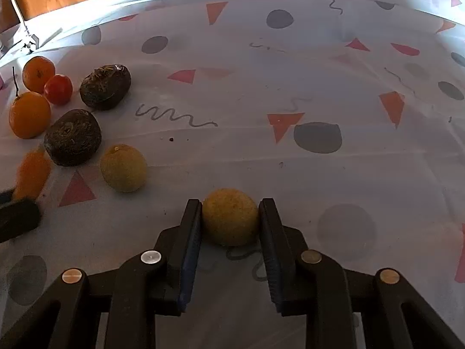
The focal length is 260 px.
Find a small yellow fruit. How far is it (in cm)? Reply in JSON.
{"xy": [230, 222], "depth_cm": 10.5}
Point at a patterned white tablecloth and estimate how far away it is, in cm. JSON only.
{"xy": [321, 77], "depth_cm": 20.2}
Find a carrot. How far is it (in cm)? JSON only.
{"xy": [32, 174], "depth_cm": 12.7}
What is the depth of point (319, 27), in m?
0.255
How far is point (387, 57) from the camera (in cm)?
22.5
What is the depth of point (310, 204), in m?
0.124
